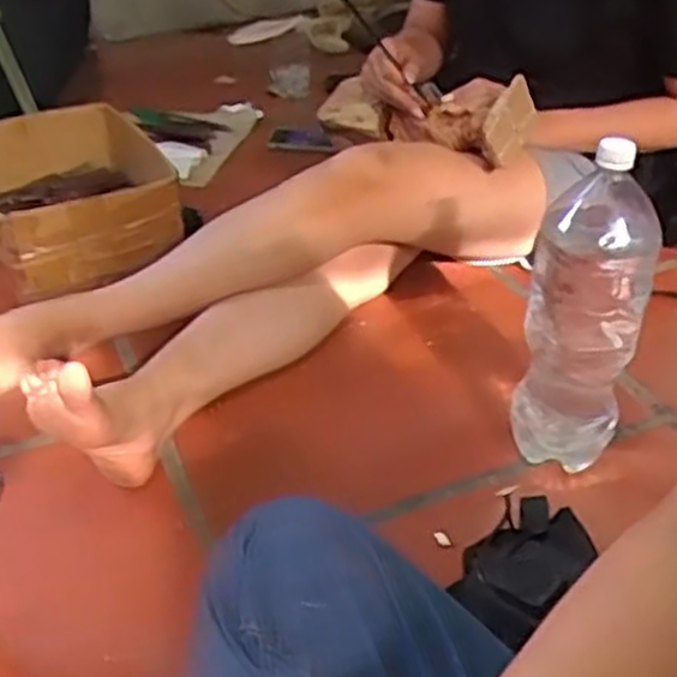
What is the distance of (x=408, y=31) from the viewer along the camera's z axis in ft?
4.192

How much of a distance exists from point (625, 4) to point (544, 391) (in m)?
0.508

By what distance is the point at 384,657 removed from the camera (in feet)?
1.567

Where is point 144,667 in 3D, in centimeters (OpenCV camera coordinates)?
(-15.9, 27.1, 71.4)

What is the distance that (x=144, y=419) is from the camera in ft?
2.662

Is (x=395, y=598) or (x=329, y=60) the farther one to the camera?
(x=329, y=60)

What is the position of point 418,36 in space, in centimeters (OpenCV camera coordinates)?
(11.4, -43.1, 125.0)

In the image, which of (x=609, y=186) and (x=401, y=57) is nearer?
(x=609, y=186)

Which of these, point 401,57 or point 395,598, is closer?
point 395,598

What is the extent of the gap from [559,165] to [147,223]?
20.94 inches

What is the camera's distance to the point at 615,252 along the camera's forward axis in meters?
0.746

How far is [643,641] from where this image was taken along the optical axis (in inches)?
14.08

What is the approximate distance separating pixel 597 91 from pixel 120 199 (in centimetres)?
61.7

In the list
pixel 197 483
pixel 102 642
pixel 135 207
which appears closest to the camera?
pixel 102 642

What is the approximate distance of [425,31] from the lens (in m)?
1.256

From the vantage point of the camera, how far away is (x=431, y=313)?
3.680 ft

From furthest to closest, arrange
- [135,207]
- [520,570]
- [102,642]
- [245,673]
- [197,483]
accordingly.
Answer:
[135,207], [197,483], [102,642], [520,570], [245,673]

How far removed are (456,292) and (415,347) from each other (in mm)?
132

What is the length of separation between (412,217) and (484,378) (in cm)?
20.6

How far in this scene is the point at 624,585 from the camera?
0.363 meters

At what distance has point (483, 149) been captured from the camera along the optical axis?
1024mm

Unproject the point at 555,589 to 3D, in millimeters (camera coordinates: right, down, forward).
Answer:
(155, 180, 631)

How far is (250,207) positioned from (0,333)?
1.002 ft
